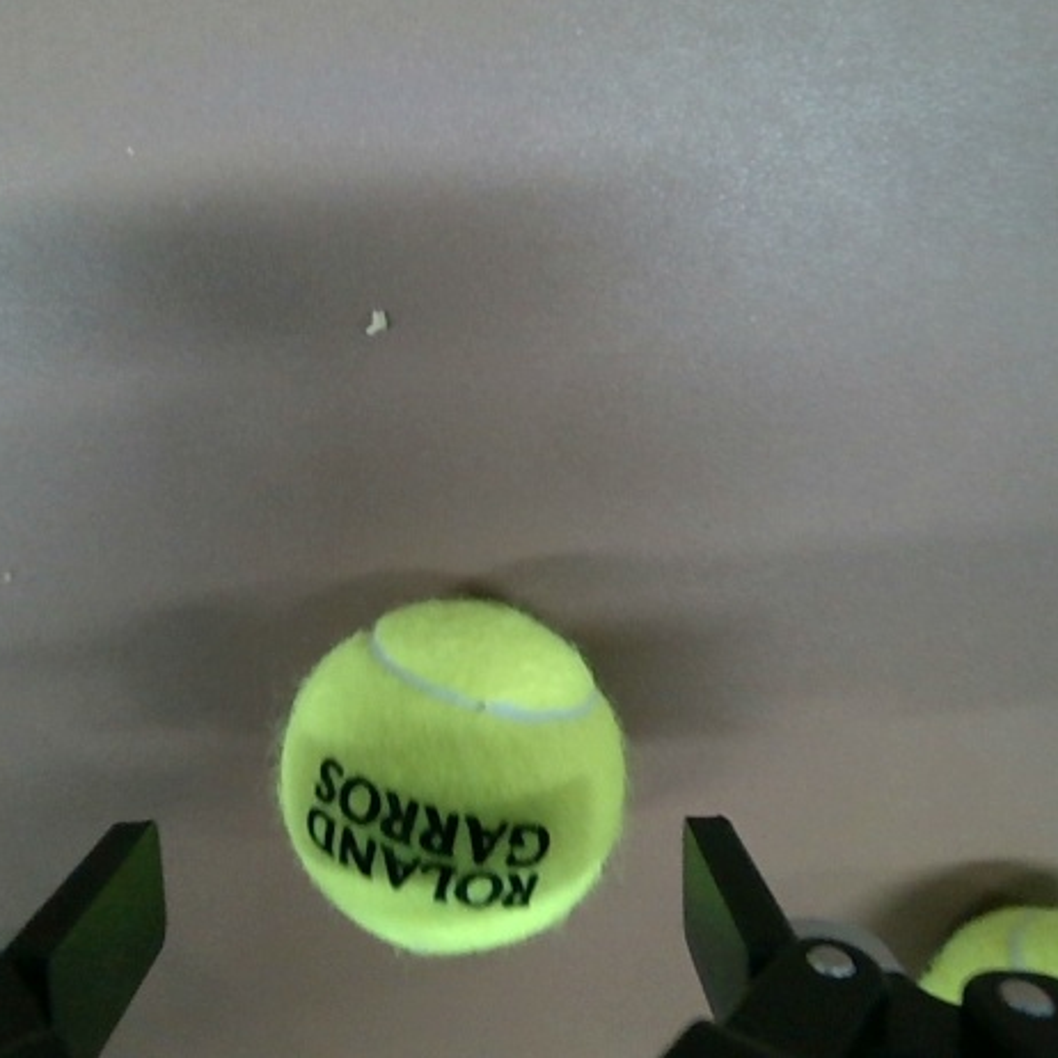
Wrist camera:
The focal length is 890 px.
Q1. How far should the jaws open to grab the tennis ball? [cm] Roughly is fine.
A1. 6 cm.

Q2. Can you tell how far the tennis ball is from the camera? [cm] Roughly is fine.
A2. 15 cm.

